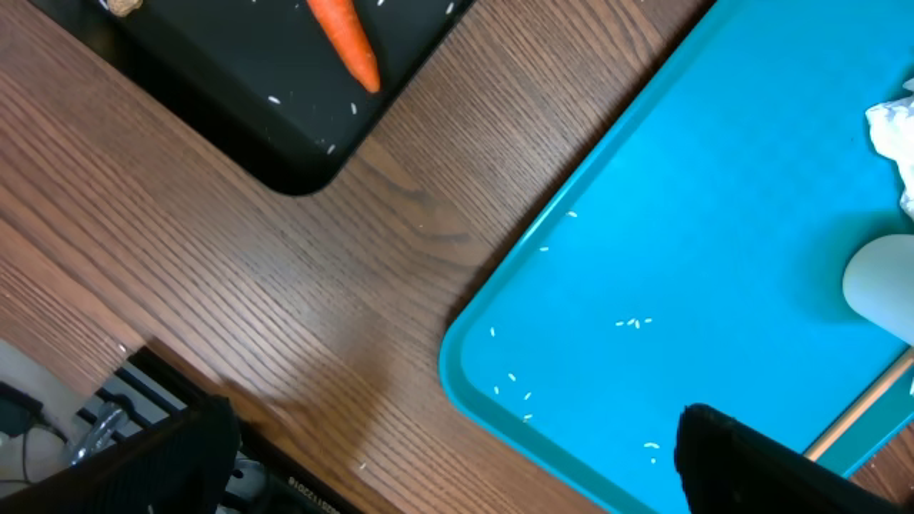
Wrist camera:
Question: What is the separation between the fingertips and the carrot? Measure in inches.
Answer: About 8.6in

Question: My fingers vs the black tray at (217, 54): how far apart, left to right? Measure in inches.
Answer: Left: 5.3in

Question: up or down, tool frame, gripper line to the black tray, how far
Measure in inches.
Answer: Up: 2.4in

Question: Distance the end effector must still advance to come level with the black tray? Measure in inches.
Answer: About 8.3in

